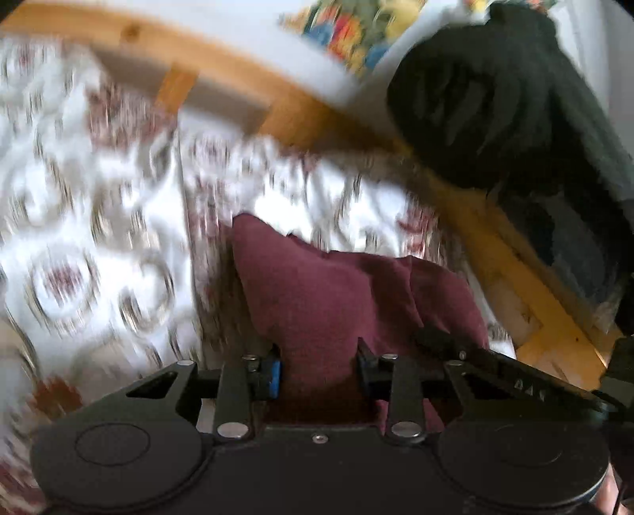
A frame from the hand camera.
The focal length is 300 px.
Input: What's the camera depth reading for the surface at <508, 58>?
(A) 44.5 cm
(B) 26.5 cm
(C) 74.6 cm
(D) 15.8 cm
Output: B
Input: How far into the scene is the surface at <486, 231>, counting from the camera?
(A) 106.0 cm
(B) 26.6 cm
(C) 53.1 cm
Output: C
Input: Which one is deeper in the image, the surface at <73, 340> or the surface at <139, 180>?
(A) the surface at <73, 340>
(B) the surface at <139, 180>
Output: B
